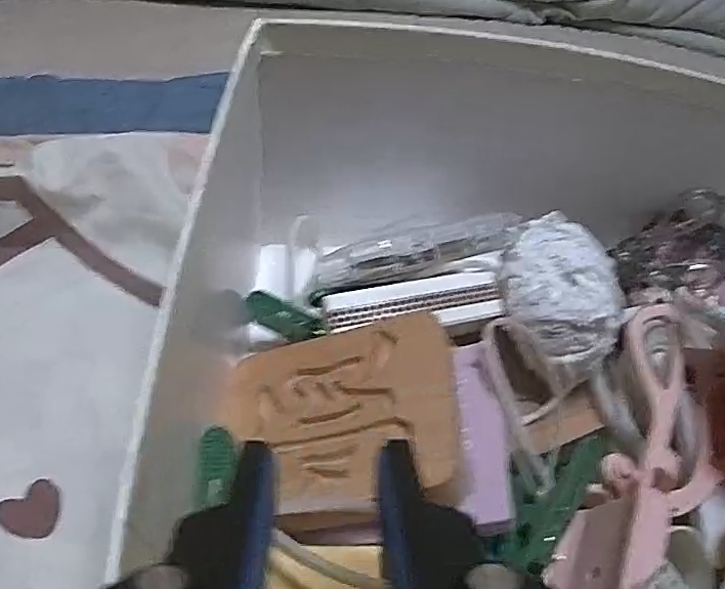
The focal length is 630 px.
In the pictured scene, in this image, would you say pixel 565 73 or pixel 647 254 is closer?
pixel 565 73

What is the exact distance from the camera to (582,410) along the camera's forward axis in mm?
213

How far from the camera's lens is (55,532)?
189 mm

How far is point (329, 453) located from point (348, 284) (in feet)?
0.247

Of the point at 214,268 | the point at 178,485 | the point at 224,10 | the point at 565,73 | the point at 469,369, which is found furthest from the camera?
the point at 224,10

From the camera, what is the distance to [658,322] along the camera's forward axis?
0.707 feet

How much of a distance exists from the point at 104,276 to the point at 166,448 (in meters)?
0.171

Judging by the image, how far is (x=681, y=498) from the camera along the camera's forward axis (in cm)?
18.0

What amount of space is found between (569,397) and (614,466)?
5.0 centimetres

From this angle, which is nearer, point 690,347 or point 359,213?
point 690,347

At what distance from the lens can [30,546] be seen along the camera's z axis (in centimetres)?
18.3

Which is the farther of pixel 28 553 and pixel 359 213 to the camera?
pixel 359 213

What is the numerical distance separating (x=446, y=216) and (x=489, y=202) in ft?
0.069

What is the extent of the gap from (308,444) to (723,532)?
14.4 centimetres

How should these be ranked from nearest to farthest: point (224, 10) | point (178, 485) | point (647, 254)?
point (178, 485) < point (647, 254) < point (224, 10)

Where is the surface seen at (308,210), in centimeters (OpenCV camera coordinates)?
(-2.4, -3.8, 28.4)

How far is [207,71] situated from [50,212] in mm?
203

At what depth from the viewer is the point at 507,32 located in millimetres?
543

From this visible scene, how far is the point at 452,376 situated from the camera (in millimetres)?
187

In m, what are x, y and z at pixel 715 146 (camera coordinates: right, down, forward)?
(0.169, -0.070, 0.261)

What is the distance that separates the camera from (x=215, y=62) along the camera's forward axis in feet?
1.423

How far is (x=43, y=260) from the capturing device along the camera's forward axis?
0.265 metres

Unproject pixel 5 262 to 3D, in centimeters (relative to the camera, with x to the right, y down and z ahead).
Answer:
(-16.6, -1.5, 26.0)
